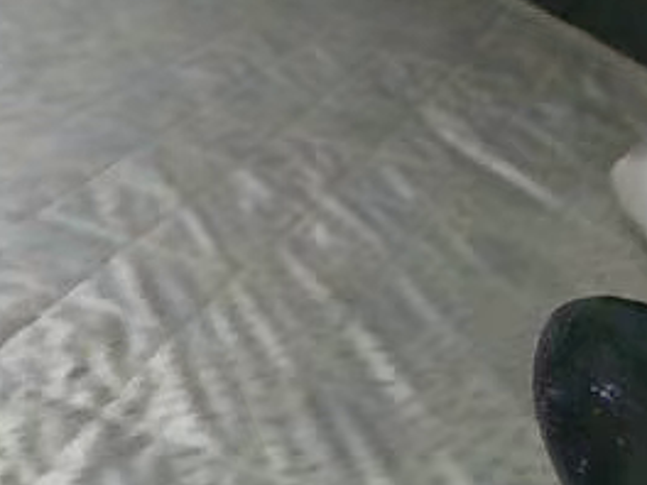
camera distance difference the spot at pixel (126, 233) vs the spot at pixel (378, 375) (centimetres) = 12
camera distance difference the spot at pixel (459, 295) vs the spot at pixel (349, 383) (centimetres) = 11
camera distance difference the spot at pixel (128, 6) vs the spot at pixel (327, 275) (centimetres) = 49
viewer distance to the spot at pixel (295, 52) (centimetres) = 120
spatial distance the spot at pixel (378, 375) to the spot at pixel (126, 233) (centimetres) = 25
